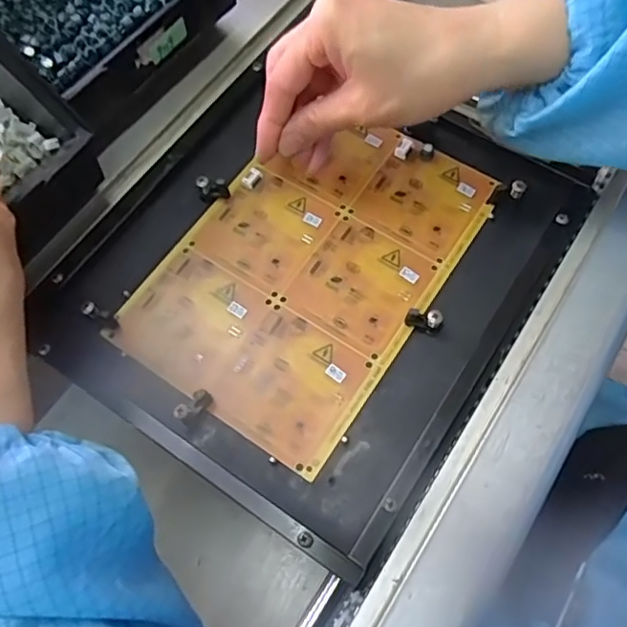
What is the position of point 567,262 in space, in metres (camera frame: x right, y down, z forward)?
(0.145, -0.029, 0.333)

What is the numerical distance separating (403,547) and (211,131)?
27.1cm

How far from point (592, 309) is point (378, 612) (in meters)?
0.19

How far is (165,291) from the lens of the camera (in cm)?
33.1

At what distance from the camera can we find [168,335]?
322mm

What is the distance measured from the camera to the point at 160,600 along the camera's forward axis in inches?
8.59

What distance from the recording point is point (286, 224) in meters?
0.35

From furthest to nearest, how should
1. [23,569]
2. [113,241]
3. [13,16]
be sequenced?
[13,16], [113,241], [23,569]

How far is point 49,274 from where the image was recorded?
0.33 meters

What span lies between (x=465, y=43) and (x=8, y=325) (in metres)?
0.23

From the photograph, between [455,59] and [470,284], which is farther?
[470,284]

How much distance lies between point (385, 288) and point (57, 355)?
0.18 metres

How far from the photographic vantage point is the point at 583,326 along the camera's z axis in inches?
12.48

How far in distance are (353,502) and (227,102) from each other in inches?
10.32

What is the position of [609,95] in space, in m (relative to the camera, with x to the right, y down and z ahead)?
(0.140, -0.103, 0.274)

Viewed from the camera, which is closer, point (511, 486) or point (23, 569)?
point (23, 569)

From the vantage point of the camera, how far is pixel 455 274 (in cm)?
33.5

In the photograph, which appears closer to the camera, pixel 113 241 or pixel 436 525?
pixel 436 525

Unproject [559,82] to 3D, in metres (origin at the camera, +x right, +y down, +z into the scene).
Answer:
(0.119, -0.111, 0.280)

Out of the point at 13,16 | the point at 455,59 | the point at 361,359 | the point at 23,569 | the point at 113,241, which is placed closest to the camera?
the point at 23,569

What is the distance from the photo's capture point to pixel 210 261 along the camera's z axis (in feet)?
1.11

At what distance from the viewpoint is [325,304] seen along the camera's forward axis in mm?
327

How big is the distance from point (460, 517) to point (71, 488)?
17.5cm
